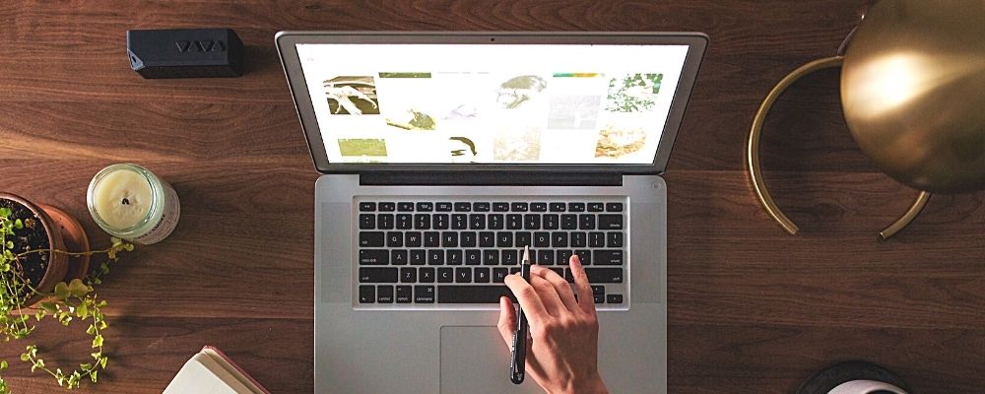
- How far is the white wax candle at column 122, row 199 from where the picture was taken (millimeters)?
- 956 mm.
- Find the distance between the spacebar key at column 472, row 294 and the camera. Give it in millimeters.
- 972 mm.
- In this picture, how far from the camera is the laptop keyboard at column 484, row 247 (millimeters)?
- 974 mm.
